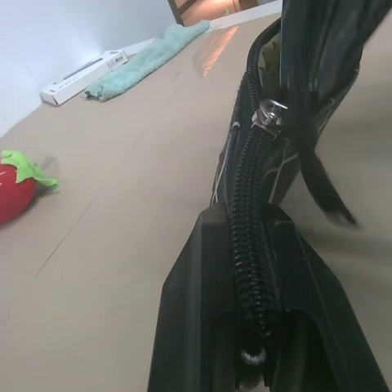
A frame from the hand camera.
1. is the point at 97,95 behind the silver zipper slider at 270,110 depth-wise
yes
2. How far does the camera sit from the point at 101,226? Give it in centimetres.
27.6
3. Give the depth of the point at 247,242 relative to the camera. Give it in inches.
2.6
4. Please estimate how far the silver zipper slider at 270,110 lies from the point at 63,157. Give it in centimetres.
38.7
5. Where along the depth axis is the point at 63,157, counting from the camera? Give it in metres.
0.419
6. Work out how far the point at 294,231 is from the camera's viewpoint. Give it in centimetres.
7.0
